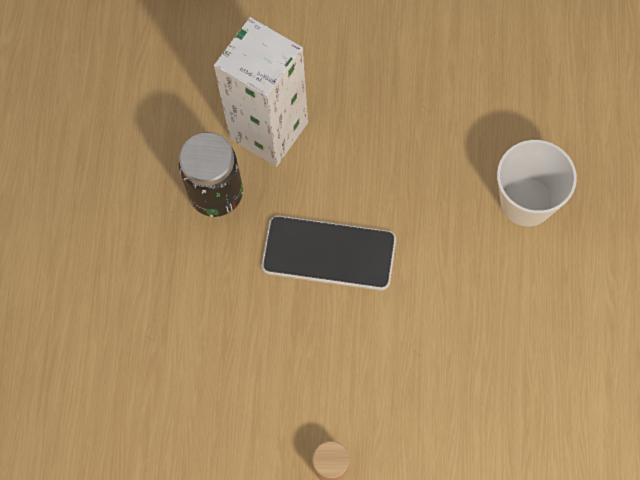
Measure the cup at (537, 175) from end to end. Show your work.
Actual size ≈ 9.4 cm
Opposite edges: (501, 206), (564, 153)
Size in the image = √((564 - 501)² + (206 - 153)²) = 82 px
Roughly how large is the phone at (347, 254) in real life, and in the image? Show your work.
Actual size ≈ 15.1 cm
Opposite edges: (265, 243), (392, 261)
Size in the image = √((392 - 265)² + (261 - 243)²) = 128 px
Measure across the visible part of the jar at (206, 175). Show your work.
Actual size ≈ 6.3 cm
Opposite edges: (184, 183), (237, 165)
Size in the image = √((237 - 184)² + (183 - 165)²) = 56 px
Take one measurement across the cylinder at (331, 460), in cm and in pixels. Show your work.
Actual size ≈ 3.9 cm
Opposite edges: (313, 460), (349, 460)
Size in the image = 349 - 313 = 36 px
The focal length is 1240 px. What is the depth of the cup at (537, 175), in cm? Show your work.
Distance = focal length × actual size / size in the image = 1240 × 9.4 / 82 = 142.1 cm
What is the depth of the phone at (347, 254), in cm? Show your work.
Distance = focal length × actual size / size in the image = 1240 × 15.1 / 128 = 146.3 cm
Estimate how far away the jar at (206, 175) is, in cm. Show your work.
Distance = focal length × actual size / size in the image = 1240 × 6.3 / 56 = 139.5 cm
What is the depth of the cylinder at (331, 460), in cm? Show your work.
Distance = focal length × actual size / size in the image = 1240 × 3.9 / 36 = 134.3 cm
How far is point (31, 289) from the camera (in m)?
1.462
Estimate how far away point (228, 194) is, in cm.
143.2
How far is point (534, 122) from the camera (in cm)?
151.9
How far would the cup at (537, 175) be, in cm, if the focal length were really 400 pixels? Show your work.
Distance = focal length × actual size / size in the image = 400 × 9.4 / 82 = 45.9 cm
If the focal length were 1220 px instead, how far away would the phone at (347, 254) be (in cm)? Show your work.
Distance = focal length × actual size / size in the image = 1220 × 15.1 / 128 = 143.9 cm
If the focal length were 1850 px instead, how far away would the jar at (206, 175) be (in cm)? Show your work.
Distance = focal length × actual size / size in the image = 1850 × 6.3 / 56 = 208.1 cm
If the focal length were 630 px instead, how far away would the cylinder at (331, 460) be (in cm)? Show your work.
Distance = focal length × actual size / size in the image = 630 × 3.9 / 36 = 68.2 cm
